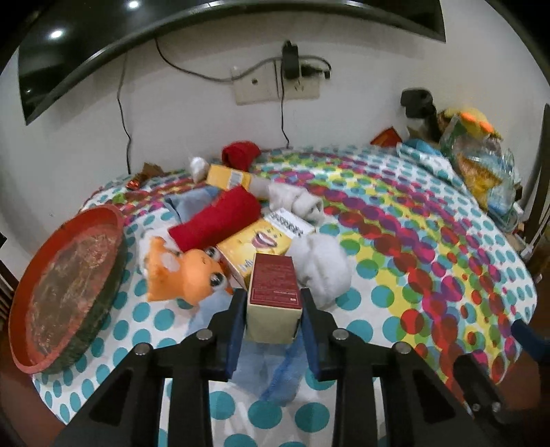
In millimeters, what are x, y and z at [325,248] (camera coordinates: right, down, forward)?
(42, 9, 161)

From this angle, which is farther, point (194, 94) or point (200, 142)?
point (200, 142)

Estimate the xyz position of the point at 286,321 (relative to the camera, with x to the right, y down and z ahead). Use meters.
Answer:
(0.007, 0.041, 0.097)

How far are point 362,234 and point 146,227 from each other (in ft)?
0.988

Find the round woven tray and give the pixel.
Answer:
[65, 292]

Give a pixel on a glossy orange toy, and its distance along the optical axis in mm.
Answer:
(187, 275), 157 mm

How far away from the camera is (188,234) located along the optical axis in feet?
0.650

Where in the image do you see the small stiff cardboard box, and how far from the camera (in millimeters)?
(274, 296), 101 millimeters

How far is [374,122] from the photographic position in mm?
397

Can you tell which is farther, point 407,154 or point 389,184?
point 407,154

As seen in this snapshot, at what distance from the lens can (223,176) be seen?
0.906 feet

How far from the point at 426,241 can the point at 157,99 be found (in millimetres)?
525

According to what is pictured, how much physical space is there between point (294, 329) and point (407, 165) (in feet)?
1.370

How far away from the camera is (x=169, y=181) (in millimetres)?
391

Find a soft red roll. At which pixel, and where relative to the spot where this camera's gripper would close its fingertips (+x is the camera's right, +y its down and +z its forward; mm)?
(220, 220), offset (-51, -52, 78)

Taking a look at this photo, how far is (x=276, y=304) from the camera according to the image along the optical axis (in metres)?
0.095

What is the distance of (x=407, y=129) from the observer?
404mm

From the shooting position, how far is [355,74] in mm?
320

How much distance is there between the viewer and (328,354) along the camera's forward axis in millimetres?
64

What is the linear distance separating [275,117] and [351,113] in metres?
0.170

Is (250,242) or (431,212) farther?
(431,212)
